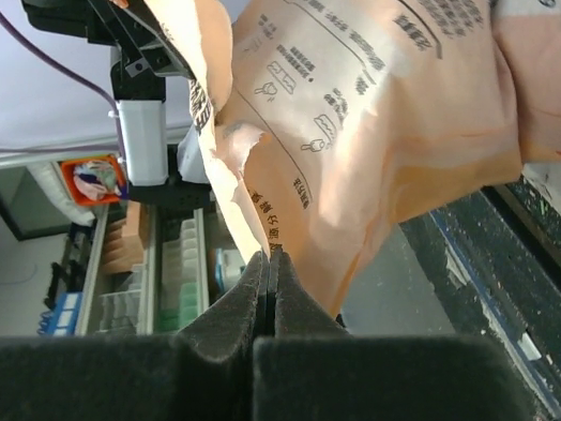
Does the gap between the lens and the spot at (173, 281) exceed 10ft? No
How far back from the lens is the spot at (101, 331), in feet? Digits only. 7.3
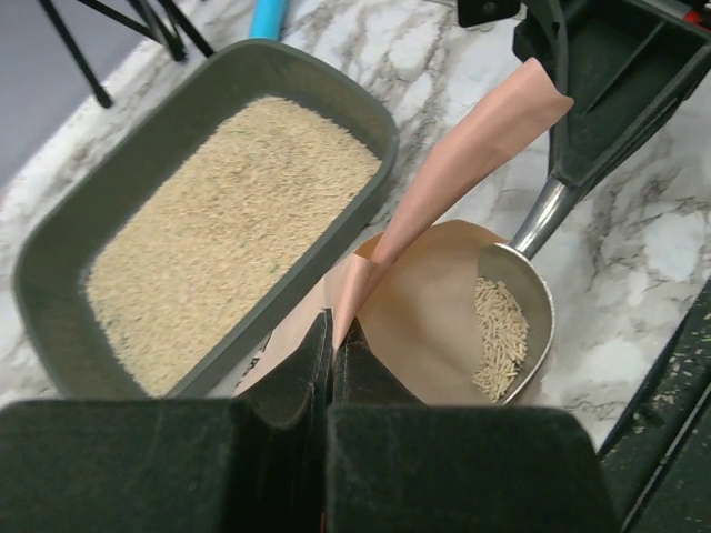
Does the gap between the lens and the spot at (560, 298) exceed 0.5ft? Yes
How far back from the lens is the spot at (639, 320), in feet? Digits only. 1.0
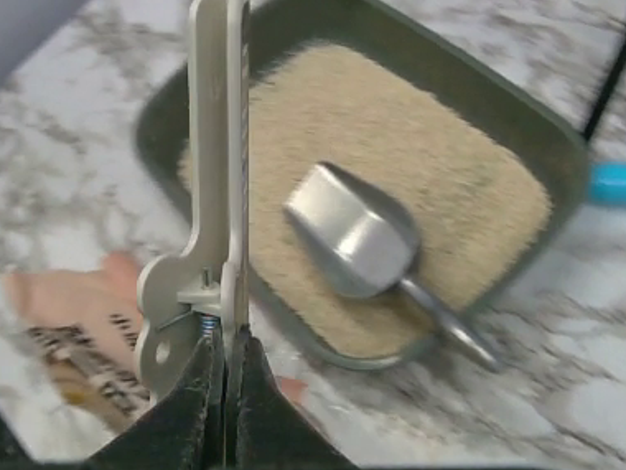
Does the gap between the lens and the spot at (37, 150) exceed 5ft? No
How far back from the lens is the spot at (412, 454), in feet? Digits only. 1.5
